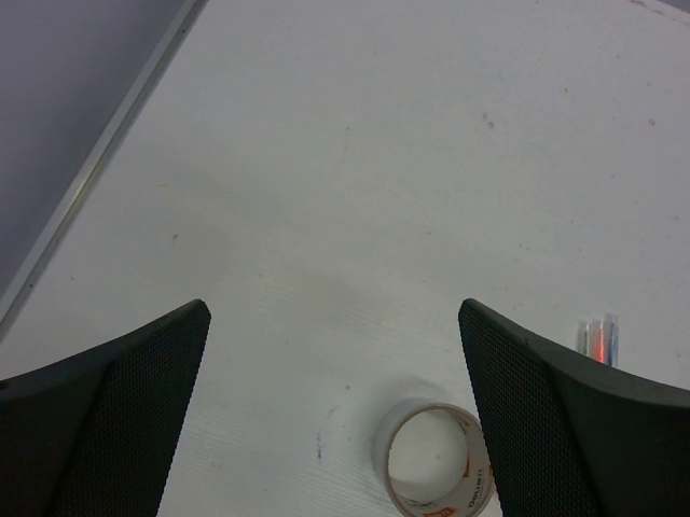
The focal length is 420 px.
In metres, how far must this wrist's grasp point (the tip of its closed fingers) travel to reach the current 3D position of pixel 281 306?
0.210

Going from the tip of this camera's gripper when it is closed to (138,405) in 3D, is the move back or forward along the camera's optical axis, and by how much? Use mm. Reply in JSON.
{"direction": "back", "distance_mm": 43}

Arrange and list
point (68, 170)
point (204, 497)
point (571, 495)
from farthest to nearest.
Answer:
1. point (68, 170)
2. point (204, 497)
3. point (571, 495)

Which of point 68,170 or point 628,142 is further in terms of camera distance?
point 628,142

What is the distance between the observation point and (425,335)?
14.18 inches

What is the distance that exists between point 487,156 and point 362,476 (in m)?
0.308

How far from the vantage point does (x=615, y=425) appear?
0.195ft

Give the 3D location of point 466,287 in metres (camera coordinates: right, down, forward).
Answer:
(0.102, 0.022, 0.374)

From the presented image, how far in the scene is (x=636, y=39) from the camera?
1.514ft

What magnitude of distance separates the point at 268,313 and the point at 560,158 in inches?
12.55

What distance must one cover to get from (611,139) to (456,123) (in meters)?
0.166

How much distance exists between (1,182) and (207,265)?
173mm

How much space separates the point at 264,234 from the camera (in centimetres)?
36.4

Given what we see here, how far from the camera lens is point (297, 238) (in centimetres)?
36.7

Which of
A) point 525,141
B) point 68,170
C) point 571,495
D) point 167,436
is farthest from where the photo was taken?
point 525,141

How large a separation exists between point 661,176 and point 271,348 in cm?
42.1

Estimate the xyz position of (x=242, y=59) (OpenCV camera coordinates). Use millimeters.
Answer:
(-106, -194, 401)

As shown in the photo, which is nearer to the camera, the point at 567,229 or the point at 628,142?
the point at 567,229

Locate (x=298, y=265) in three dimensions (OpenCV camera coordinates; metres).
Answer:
(-0.046, 0.003, 0.362)

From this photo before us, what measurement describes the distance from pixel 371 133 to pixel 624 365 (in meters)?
0.314

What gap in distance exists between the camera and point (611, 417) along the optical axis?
0.198 feet

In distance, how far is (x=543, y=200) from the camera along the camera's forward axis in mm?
402

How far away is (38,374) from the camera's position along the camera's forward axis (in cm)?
8.8

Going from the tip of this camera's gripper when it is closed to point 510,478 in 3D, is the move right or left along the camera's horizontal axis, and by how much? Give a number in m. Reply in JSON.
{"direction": "right", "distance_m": 0.047}

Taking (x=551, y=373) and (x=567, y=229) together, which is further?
(x=567, y=229)

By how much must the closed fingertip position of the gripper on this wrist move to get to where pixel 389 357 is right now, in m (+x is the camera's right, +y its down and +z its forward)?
(0.040, 0.055, 0.204)

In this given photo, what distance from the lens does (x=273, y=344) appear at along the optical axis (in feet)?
1.130
